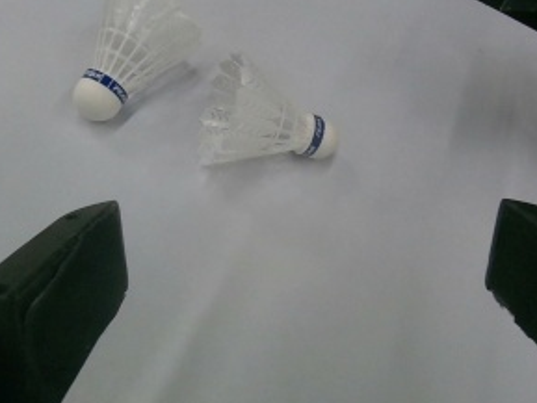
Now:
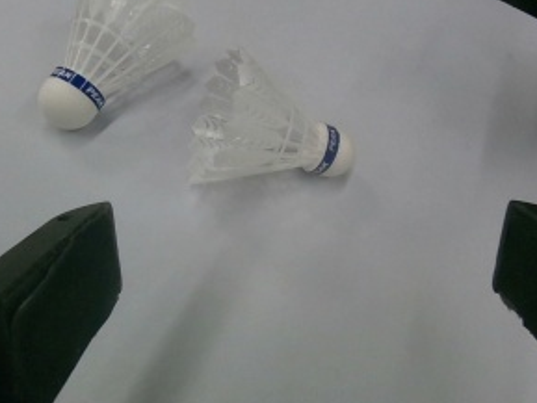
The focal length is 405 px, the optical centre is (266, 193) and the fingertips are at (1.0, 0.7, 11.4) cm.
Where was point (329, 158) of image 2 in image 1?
[316, 143]
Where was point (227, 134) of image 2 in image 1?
[231, 124]
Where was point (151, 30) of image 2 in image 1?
[165, 37]
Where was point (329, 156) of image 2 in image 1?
[316, 141]
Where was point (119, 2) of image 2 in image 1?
[139, 14]
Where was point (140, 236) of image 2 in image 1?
[159, 210]
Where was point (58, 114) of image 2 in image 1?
[89, 108]
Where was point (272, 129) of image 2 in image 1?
[268, 119]
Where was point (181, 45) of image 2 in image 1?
[190, 48]
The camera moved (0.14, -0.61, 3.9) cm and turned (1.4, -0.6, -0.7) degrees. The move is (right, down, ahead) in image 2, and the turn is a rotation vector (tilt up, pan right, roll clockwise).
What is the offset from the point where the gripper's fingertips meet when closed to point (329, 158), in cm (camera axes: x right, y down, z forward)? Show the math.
In image 1: (316, 143)
Lens distortion: small
Without the rotation = (316, 143) rotated by (-1.4, 0.6, 0.7) degrees = (321, 154)
Parallax in x = 321 - 329 = -8 px, too small to triangulate
Estimated depth ~ 19.7 cm
Right of the camera = (x - centre x) * depth / focal length = (329 - 266) * 19.7 / 405 = 3.1 cm
Down from the camera = (y - centre y) * depth / focal length = (158 - 193) * 19.7 / 405 = -1.7 cm
Offset = (right, down, depth) - fingertips = (3.1, -1.7, 19.7) - (1.0, 0.7, 11.4) = (2.1, -2.4, 8.3) cm
Between the fingers? no
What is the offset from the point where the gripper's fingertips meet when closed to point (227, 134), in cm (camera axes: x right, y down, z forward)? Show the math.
In image 1: (231, 124)
Lens distortion: small
Without the rotation = (231, 124) rotated by (-1.4, 0.6, 0.7) degrees = (236, 134)
Parallax in x = 236 - 227 = 9 px, too small to triangulate
Estimated depth ~ 16.2 cm
Right of the camera = (x - centre x) * depth / focal length = (227 - 266) * 16.2 / 405 = -1.6 cm
Down from the camera = (y - centre y) * depth / focal length = (134 - 193) * 16.2 / 405 = -2.4 cm
Offset = (right, down, depth) - fingertips = (-1.6, -2.4, 16.2) - (1.0, 0.7, 11.4) = (-2.6, -3.1, 4.8) cm
Between the fingers? no
